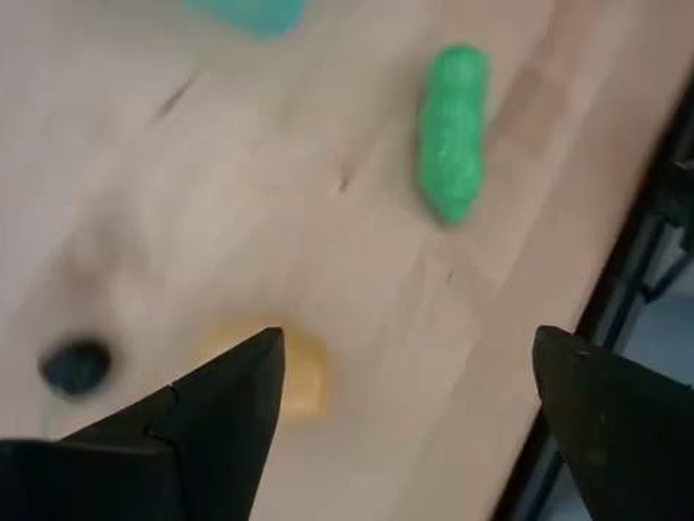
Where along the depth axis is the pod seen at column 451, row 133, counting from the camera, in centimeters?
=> 21.0
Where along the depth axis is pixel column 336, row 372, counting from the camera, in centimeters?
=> 20.9
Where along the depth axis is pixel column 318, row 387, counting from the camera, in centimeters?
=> 17.3
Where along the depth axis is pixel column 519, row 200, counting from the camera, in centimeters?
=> 24.3
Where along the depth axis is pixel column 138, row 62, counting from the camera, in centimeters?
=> 21.6
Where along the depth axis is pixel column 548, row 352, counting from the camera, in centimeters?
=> 9.5
